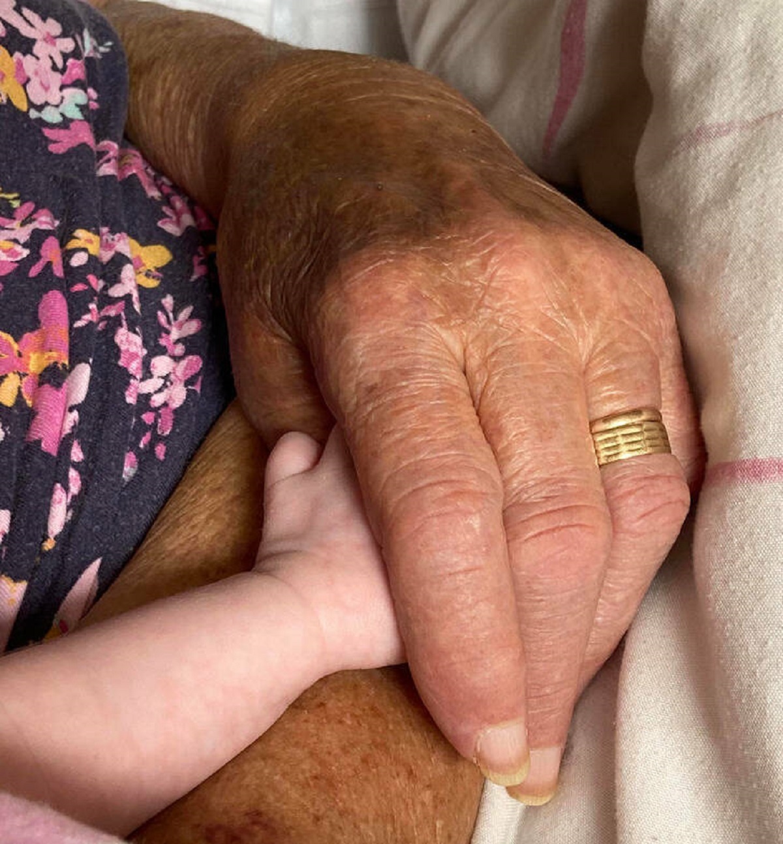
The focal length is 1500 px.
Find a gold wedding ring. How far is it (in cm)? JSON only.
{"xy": [629, 435], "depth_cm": 36.7}
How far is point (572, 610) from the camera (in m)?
0.351
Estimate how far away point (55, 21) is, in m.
0.481
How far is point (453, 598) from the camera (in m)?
0.339
